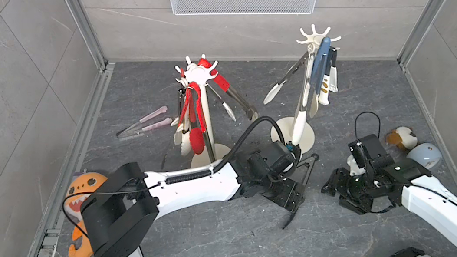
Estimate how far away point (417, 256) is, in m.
0.654
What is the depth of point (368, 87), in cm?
115.3
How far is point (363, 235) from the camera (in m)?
0.830
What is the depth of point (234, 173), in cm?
58.9
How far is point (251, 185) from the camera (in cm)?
60.3
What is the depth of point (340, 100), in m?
1.115
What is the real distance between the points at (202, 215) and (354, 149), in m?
0.446
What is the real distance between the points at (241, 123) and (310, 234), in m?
0.391
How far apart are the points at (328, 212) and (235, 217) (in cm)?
25.7
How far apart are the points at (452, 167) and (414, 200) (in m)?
0.590
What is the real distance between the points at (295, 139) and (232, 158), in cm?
20.1
